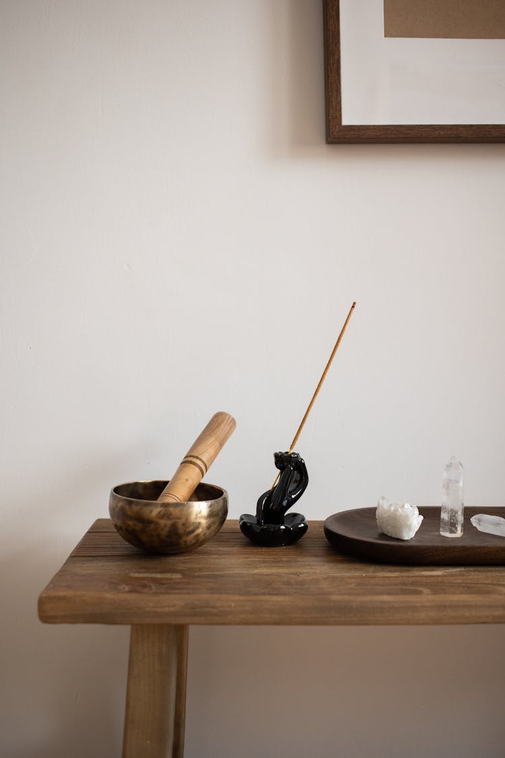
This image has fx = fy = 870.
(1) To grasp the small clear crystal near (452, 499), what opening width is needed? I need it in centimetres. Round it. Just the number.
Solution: 2
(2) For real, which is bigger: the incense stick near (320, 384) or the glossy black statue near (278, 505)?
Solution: incense stick
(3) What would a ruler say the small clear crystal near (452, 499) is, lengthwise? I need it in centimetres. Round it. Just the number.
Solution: 8
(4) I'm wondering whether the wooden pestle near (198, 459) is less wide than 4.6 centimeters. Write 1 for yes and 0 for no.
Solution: 1
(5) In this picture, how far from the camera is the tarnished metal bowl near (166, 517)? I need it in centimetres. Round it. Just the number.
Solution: 80
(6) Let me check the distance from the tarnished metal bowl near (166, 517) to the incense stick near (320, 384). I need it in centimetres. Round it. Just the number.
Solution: 23
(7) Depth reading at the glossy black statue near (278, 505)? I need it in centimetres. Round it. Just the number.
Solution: 89
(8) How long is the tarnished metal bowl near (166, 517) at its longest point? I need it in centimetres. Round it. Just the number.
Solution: 11
